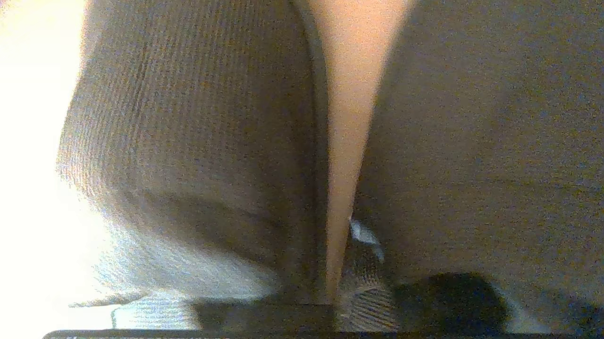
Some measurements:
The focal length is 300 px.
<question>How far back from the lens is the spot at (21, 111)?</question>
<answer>approximately 0.145 m</answer>
